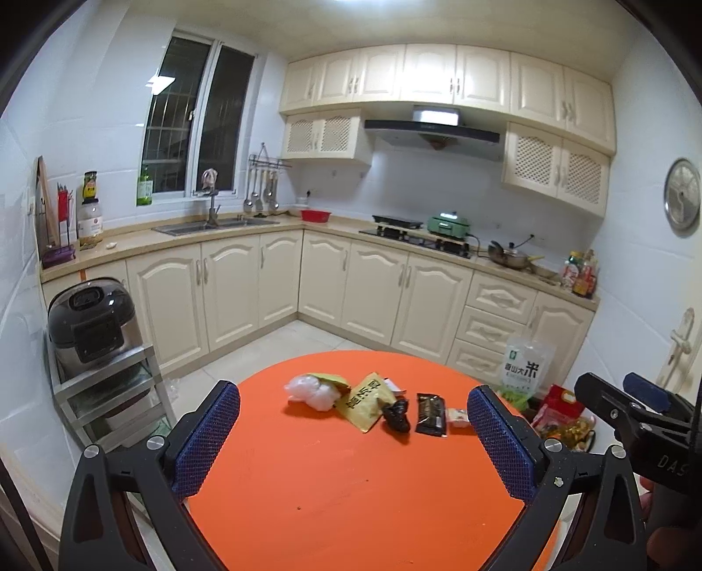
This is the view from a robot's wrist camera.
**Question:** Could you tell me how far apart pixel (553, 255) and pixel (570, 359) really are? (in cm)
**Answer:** 61.0

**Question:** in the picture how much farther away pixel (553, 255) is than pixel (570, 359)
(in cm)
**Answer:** 23.7

